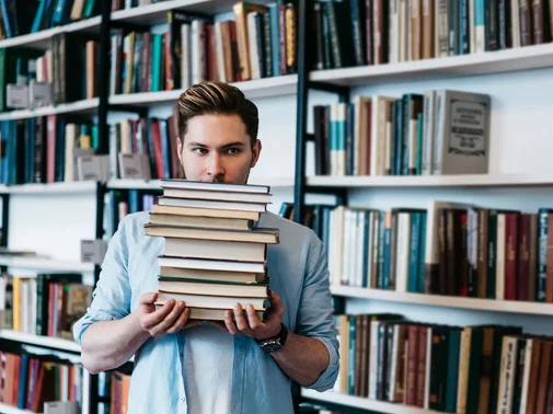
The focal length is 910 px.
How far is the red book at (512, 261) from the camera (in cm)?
246.5
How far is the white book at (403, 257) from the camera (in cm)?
269.5
